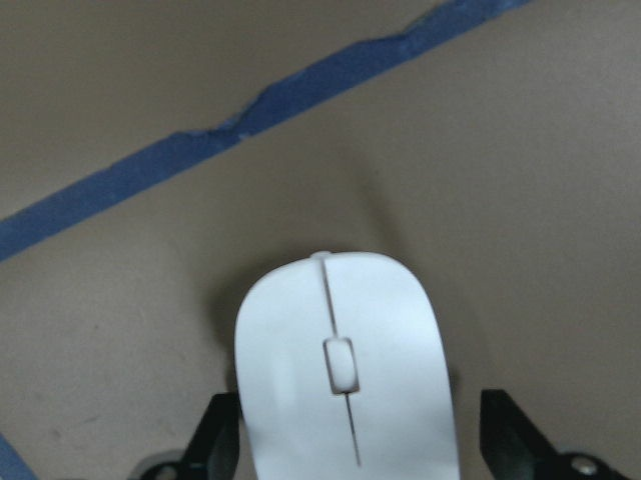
When you look at this photo, can you tell me which of the two, the spot at pixel (36, 368) or the spot at pixel (86, 52), is positioned farther away from the camera that took it? Answer: The farther one is the spot at pixel (36, 368).
How far away does the spot at pixel (363, 81) sit from the point where this was shot? Answer: The depth is 12.4 cm.
Where along the depth axis is the spot at pixel (448, 61), counting from the camera? Answer: The spot at pixel (448, 61) sits about 12.5 cm away.
What's the distance from my viewpoint to the spot at pixel (383, 83)? Answer: Approximately 12.5 cm.
Tell me the distance between the camera and the spot at pixel (403, 108). Answer: The spot at pixel (403, 108) sits about 12.7 cm away.
What depth does the camera see the spot at pixel (223, 246) at? Answer: 13.4 cm, roughly.
